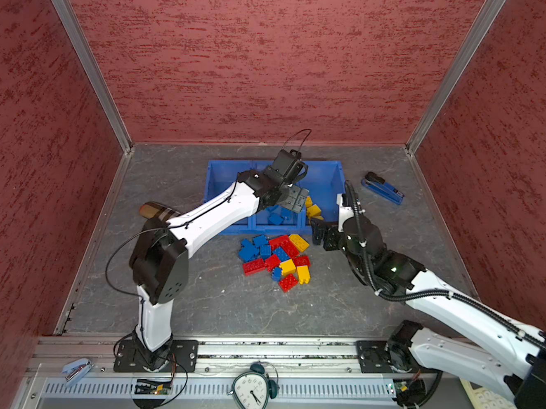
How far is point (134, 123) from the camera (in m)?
1.191
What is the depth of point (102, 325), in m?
0.813
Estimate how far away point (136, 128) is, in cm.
121.8
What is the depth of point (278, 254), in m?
0.916
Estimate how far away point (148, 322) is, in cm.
57.7
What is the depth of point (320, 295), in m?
0.862
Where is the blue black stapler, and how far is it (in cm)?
(376, 184), 107.2 cm
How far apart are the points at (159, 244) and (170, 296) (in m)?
0.090
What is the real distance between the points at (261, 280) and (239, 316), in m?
0.116
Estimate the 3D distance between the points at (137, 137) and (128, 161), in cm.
11.4
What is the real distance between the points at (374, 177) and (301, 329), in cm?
56.7
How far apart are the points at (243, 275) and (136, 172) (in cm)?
59.2
